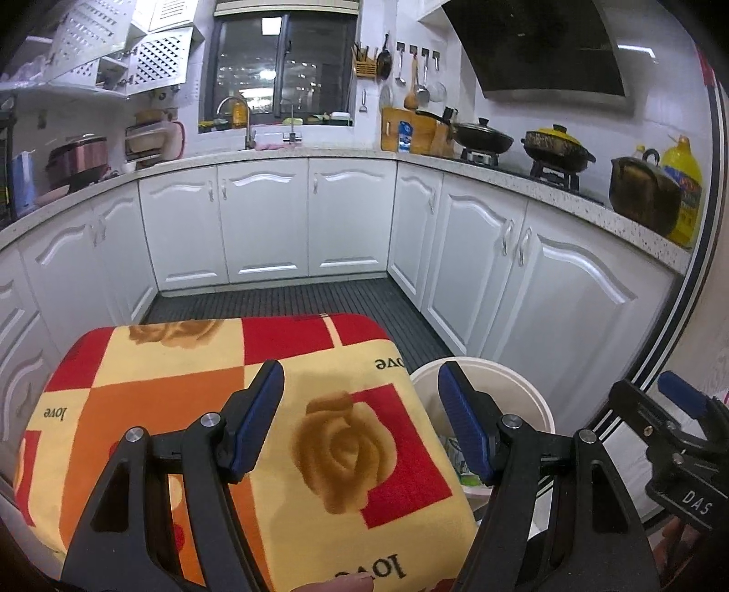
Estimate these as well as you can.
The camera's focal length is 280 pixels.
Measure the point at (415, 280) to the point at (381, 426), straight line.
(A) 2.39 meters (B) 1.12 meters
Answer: B
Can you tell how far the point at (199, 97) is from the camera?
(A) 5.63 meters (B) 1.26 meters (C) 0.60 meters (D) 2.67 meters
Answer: B
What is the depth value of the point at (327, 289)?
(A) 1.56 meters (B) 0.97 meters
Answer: A
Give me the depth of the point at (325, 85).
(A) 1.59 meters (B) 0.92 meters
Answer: A
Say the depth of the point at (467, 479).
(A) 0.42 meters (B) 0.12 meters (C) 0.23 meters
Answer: A
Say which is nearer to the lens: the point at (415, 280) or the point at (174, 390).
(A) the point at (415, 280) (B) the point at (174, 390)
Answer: B
